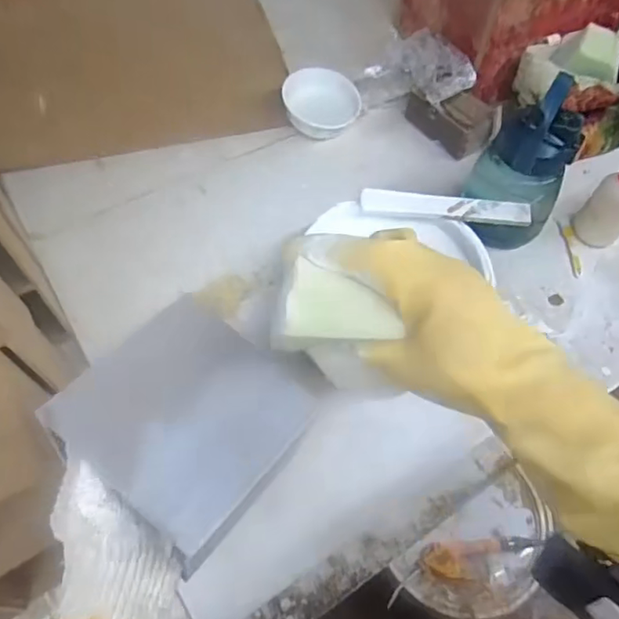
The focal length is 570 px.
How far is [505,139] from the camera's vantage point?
2.141 feet

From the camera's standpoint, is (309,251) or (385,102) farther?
(385,102)

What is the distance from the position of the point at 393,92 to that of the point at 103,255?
51.4 centimetres

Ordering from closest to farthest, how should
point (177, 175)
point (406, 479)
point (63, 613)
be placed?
point (63, 613)
point (406, 479)
point (177, 175)

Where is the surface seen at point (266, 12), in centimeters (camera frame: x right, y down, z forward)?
(-7.5, -53.5, 102.6)

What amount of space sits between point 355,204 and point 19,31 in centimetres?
70.1

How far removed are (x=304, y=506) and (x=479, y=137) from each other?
1.873 feet

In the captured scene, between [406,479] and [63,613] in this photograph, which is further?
[406,479]

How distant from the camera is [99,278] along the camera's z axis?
0.747 metres

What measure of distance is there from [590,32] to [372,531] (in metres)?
0.708

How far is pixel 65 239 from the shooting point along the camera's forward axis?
755mm

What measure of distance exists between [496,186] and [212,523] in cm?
57.6

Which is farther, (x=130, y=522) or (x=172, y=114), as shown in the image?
(x=172, y=114)

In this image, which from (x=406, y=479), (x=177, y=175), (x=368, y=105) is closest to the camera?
(x=406, y=479)

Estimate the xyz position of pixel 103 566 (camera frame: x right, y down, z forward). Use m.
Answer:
(-0.104, 0.132, 0.299)

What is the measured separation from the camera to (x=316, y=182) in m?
0.816

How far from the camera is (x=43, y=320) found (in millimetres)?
612

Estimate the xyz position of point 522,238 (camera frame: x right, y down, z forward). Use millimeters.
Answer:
(285, -95, 743)

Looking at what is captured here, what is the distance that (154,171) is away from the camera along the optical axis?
817mm

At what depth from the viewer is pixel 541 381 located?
30.2cm

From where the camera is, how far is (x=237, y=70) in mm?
946

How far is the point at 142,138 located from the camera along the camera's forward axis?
2.883 ft

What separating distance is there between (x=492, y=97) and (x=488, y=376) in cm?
69.8
